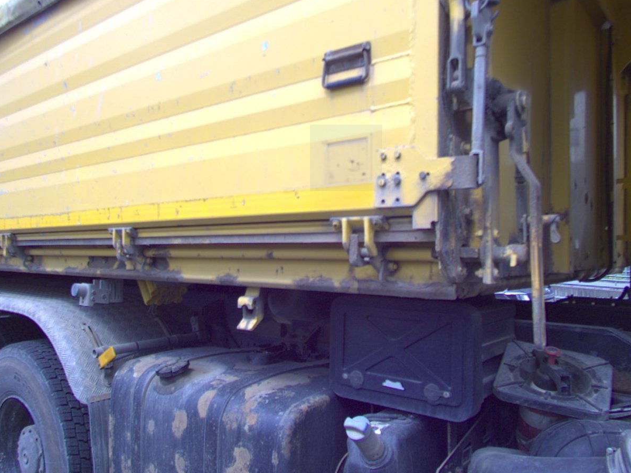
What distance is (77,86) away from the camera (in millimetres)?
1817

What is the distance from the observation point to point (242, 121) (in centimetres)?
184

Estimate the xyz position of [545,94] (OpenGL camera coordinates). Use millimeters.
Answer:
(532, 320, -1276)

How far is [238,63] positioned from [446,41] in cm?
60

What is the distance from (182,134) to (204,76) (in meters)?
0.38

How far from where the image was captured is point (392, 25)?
116cm

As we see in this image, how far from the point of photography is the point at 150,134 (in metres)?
1.86

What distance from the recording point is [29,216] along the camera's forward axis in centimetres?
217

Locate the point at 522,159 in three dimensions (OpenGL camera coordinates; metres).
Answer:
(0.50, 0.18, -1.32)

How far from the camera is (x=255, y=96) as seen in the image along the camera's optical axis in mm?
1805

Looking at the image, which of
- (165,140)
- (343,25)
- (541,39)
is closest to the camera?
(343,25)

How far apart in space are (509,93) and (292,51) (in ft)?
1.86

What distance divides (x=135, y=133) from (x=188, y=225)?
39 centimetres

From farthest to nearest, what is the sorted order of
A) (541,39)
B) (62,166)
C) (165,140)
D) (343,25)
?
(165,140) > (62,166) > (541,39) > (343,25)

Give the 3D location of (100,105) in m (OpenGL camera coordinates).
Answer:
(-0.66, 0.39, -1.57)

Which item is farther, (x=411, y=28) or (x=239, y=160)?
(x=239, y=160)

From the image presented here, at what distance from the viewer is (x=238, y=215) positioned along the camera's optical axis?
4.85ft

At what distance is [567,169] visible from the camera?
48.5 inches

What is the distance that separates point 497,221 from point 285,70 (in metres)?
0.69

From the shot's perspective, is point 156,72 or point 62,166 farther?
point 62,166

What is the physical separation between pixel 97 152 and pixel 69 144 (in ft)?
0.53

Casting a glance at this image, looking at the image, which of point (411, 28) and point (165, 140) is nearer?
point (411, 28)

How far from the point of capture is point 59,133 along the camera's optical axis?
6.21 ft
